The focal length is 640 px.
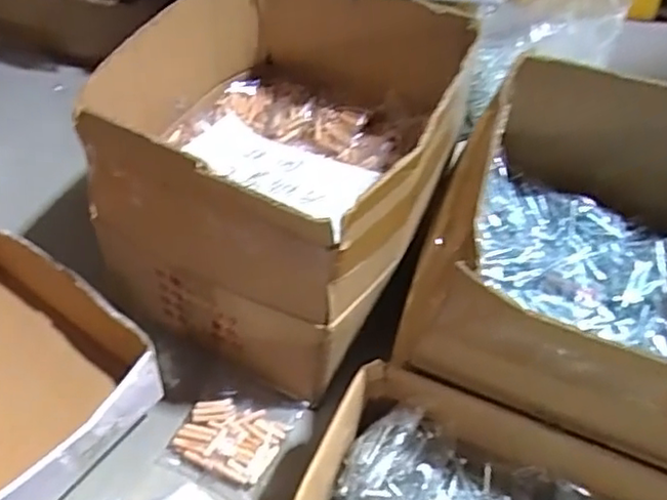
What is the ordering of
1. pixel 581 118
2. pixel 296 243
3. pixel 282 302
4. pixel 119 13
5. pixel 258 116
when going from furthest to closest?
pixel 119 13
pixel 258 116
pixel 581 118
pixel 282 302
pixel 296 243

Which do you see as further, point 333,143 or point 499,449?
point 333,143

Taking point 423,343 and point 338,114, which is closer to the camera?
point 423,343

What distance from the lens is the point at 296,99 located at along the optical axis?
749 millimetres

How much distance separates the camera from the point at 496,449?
505 millimetres

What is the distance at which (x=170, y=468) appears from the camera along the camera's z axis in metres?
0.545

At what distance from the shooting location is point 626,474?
472 mm

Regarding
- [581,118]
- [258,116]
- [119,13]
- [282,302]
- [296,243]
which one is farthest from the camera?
[119,13]

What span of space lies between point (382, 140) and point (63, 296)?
0.375 m

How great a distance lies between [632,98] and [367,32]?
26.0cm

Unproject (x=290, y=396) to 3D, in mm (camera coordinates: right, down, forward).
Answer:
(-41, 132, 590)

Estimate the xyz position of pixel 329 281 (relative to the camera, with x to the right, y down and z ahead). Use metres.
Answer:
(-0.004, 0.023, 0.477)

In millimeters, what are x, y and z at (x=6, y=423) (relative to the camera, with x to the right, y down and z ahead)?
(-271, 143, 513)

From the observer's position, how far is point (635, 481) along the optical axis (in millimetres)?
472

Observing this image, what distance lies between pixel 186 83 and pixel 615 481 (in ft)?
1.653

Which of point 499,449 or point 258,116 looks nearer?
point 499,449

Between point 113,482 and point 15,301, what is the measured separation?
20.6 cm

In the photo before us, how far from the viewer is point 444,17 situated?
624 millimetres

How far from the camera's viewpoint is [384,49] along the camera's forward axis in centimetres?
69.4

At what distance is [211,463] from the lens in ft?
1.789

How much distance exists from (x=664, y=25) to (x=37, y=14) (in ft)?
2.902

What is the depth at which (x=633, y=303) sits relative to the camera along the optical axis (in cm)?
64.2

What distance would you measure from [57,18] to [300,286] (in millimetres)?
652
